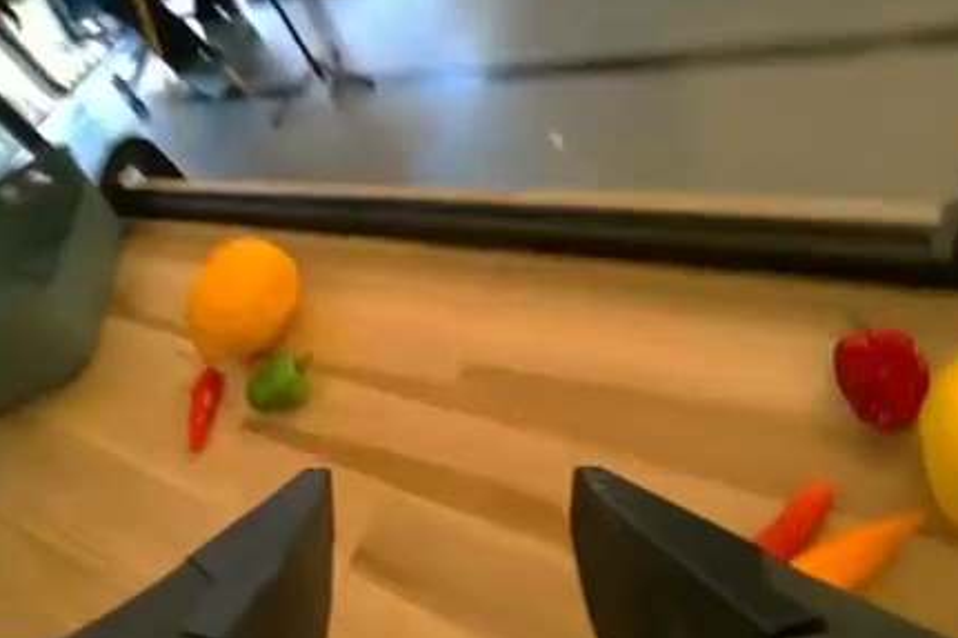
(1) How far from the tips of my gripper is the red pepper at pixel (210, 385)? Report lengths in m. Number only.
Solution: 0.341
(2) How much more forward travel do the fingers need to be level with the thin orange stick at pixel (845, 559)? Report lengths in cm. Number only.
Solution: 9.9
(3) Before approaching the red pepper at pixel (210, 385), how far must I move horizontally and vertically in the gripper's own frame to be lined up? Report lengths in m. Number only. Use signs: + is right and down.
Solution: (-0.122, 0.100)
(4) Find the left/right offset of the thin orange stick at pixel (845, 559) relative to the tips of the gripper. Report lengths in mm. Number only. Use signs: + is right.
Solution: 134
